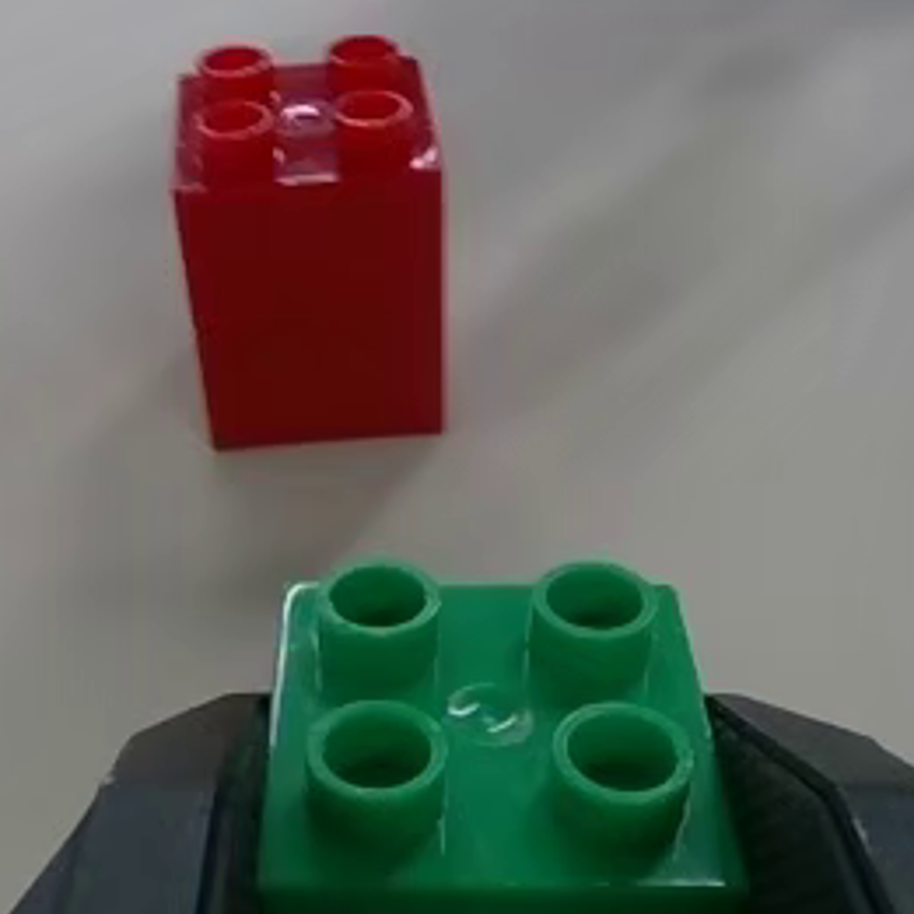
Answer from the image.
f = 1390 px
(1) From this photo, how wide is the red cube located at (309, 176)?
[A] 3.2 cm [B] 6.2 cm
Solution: A
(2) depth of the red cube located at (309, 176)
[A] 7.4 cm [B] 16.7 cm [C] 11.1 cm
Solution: B
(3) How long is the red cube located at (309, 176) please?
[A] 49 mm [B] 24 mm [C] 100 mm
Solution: A
